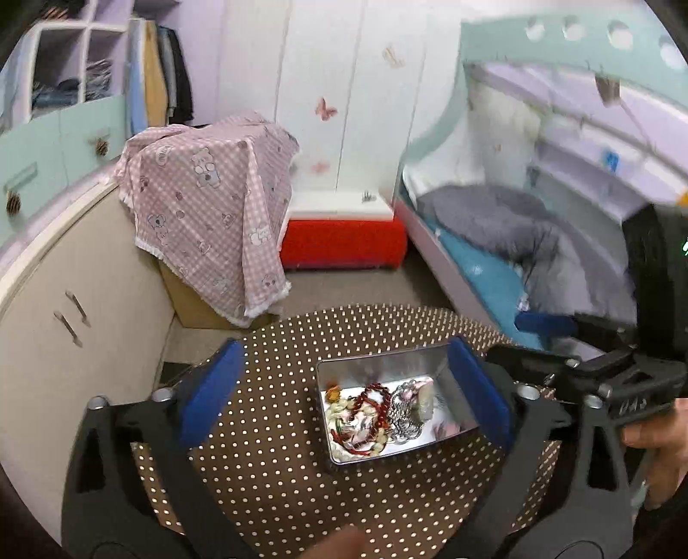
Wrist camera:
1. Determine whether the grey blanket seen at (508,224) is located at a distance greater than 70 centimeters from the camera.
yes
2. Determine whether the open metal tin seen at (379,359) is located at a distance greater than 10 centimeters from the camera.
yes
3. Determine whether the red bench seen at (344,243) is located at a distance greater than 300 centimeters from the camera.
no
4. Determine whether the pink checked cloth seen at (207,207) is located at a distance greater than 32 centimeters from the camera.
yes
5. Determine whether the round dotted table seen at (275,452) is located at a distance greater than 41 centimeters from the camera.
no
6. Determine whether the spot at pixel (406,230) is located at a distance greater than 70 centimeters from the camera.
yes
